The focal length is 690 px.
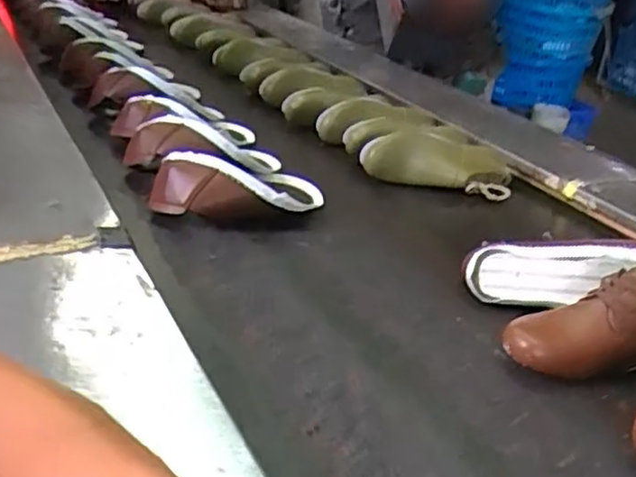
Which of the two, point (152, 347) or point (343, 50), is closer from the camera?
point (152, 347)

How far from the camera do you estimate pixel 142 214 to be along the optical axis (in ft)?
2.828

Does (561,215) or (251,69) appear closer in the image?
(561,215)

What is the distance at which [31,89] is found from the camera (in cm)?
123.4

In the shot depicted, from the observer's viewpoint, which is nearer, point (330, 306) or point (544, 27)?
point (330, 306)

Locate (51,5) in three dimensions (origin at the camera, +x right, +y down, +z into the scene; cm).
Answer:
(-70.4, -61.7, 186.3)

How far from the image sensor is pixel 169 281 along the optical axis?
733mm

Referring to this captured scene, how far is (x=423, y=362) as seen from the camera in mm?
645

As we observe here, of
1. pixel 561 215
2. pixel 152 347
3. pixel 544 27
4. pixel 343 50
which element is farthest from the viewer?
pixel 544 27

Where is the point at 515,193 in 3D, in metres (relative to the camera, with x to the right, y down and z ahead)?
(0.294, -0.067, 1.011)

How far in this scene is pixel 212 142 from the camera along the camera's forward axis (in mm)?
951

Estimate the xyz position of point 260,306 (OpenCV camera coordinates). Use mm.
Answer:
(-59, 69, 708)

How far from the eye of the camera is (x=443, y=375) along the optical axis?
24.37 inches

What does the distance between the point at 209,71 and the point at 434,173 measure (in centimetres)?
73.6

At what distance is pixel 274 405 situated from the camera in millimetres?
579

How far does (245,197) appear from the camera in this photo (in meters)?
0.847

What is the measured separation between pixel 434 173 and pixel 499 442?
535mm

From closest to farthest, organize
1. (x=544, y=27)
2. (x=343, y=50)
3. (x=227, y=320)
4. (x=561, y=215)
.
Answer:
(x=227, y=320)
(x=561, y=215)
(x=343, y=50)
(x=544, y=27)

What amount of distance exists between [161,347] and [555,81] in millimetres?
1996

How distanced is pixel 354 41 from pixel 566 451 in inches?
56.44

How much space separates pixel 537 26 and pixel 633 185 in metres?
1.121

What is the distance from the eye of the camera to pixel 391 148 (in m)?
1.000

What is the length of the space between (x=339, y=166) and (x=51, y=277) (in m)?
0.501
